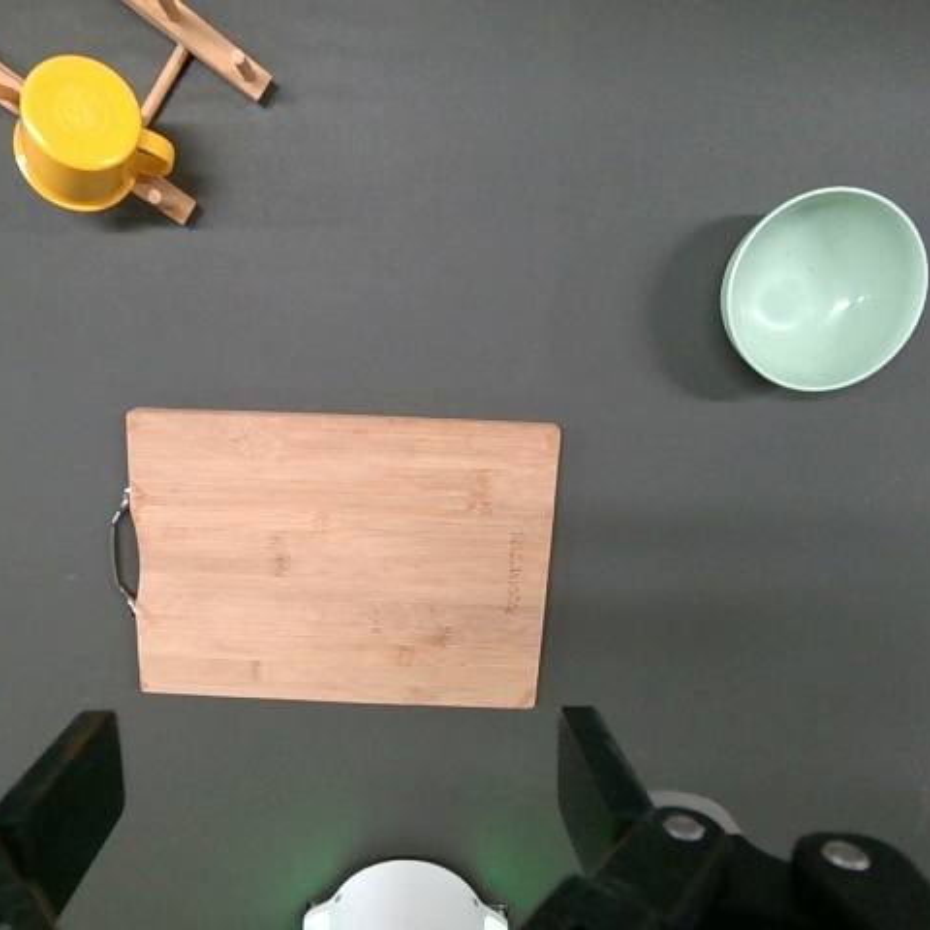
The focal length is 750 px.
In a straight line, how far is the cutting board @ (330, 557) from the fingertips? about 438mm
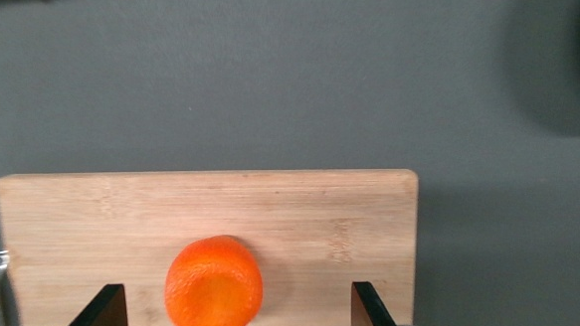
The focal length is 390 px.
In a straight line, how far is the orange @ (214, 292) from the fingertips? about 101mm
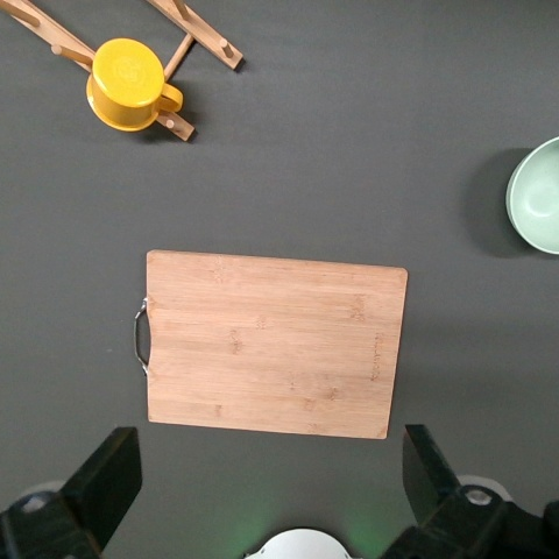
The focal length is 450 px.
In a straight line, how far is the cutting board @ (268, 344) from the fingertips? about 436mm
